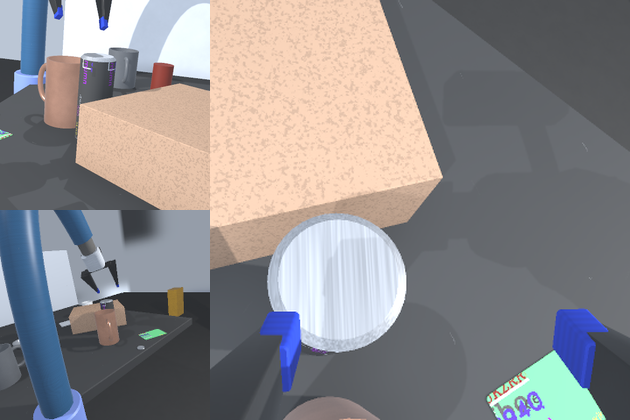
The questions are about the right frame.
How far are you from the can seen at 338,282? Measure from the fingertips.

approx. 5.2 centimetres

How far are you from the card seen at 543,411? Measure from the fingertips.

approx. 22.4 centimetres

